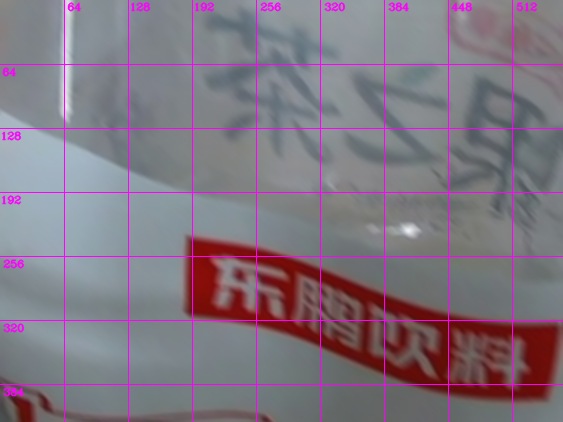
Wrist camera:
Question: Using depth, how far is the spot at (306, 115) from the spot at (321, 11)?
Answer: around 3.9 cm

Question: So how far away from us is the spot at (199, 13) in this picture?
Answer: around 28.2 cm

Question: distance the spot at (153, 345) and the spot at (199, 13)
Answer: around 23.3 cm

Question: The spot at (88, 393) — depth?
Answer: around 6.5 cm

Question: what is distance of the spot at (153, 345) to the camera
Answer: around 6.3 cm

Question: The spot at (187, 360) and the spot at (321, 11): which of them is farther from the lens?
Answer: the spot at (321, 11)

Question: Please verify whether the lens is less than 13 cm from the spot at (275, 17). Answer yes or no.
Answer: no

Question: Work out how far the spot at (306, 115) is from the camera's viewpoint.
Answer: around 28.8 cm

